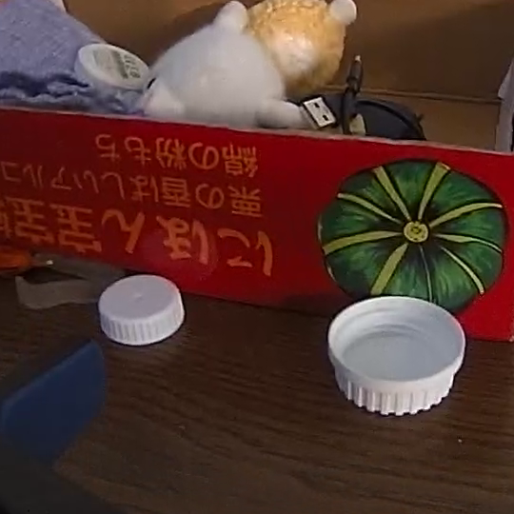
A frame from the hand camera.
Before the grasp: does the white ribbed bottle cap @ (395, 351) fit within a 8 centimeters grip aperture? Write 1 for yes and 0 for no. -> 1
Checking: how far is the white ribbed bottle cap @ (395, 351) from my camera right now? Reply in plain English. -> Its depth is about 20.8 centimeters.
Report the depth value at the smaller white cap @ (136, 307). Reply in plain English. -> Roughly 23.3 centimeters from the viewpoint.
